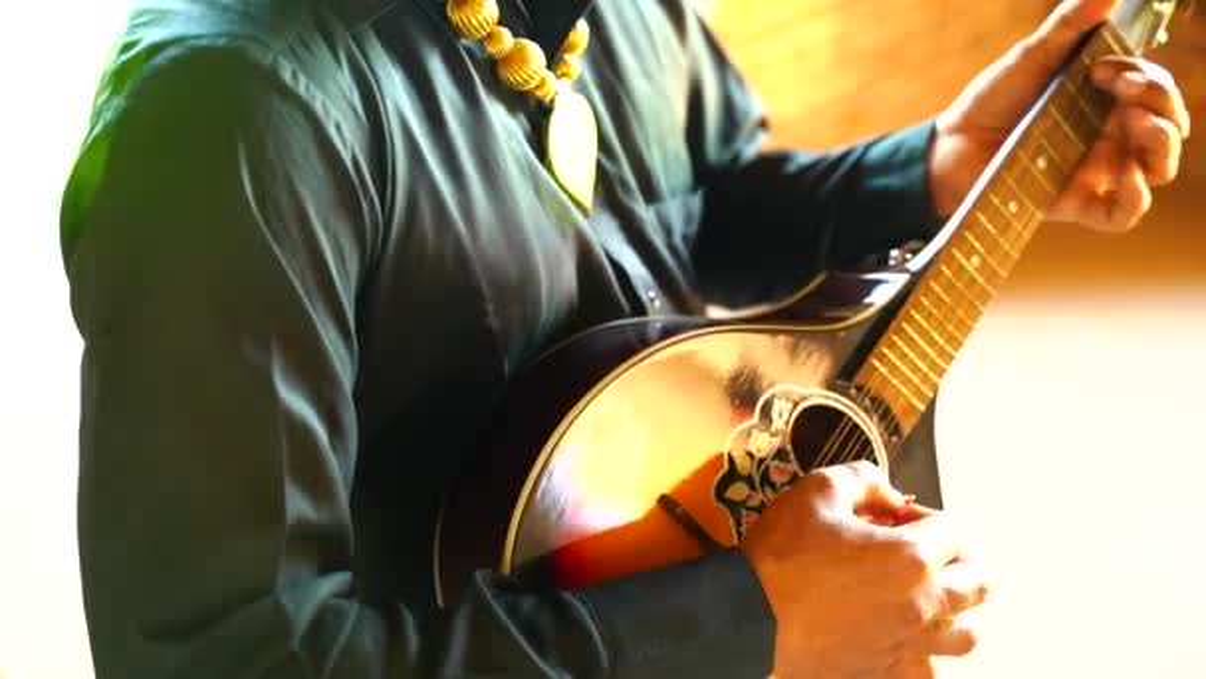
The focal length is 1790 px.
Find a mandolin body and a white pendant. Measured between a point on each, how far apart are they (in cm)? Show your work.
Mandolin body: at (667, 435), depth: about 91.1 cm
White pendant: at (574, 145), depth: about 97.5 cm
Difference in the image plane: about 16.2 cm
Depth difference = 97.5 - 91.1 = 6.4 cm
Distance = sqrt(difference in the image plane^2 + depth difference^2) = sqrt(16.2^2 + 6.4^2) = 17.4 cm
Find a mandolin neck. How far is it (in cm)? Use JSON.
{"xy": [986, 235], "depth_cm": 106.2}
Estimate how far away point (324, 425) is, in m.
0.807
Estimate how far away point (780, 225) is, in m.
1.193
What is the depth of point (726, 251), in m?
1.203
